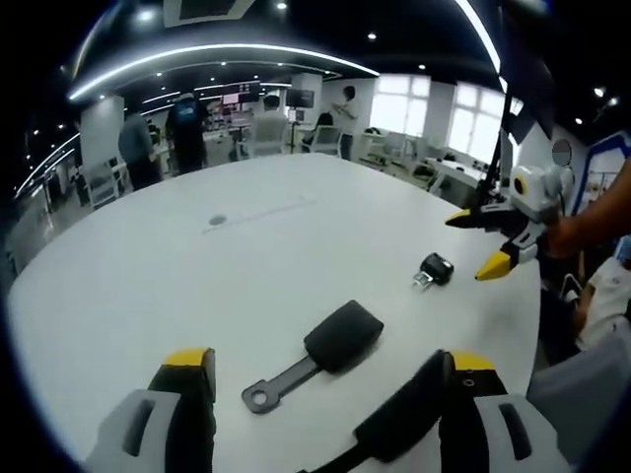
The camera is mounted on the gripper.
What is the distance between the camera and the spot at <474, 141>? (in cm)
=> 266.8
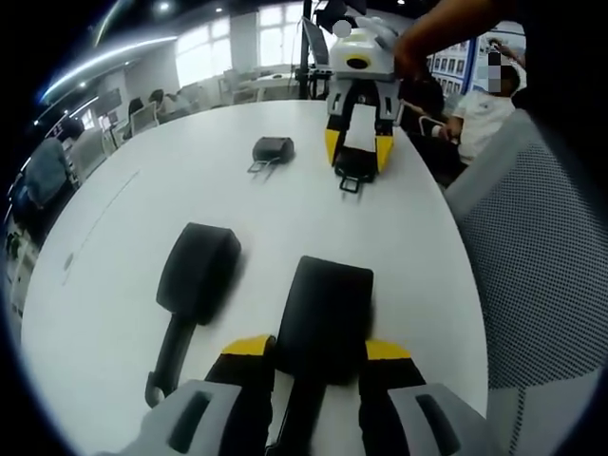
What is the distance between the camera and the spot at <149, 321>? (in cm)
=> 11.8
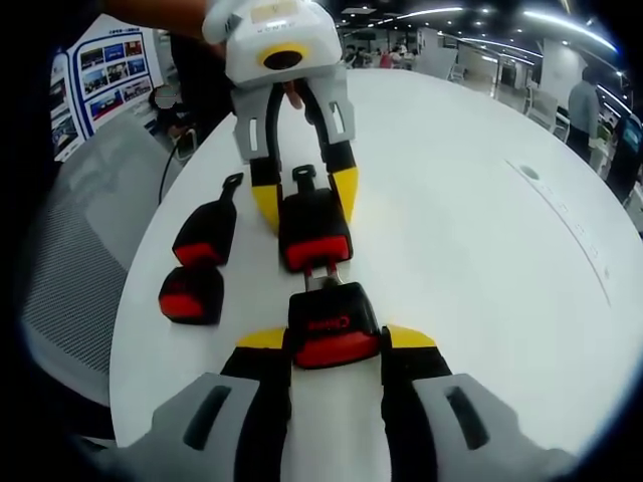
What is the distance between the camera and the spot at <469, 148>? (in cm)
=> 28.0
